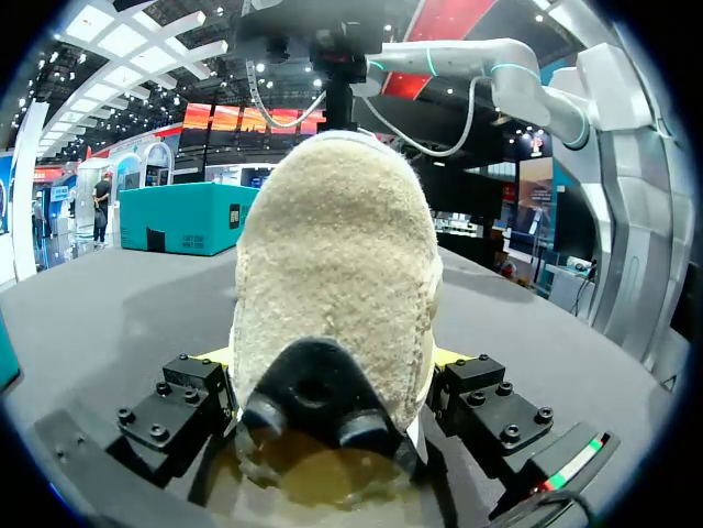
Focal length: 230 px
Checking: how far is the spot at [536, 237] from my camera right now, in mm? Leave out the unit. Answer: 2101
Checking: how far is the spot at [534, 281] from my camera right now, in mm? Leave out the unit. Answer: 2330
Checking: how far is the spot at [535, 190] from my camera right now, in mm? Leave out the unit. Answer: 2959
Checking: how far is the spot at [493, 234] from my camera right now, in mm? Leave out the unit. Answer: 2718
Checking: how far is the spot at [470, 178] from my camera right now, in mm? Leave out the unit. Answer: 2467
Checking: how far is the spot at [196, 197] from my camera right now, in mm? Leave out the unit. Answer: 359
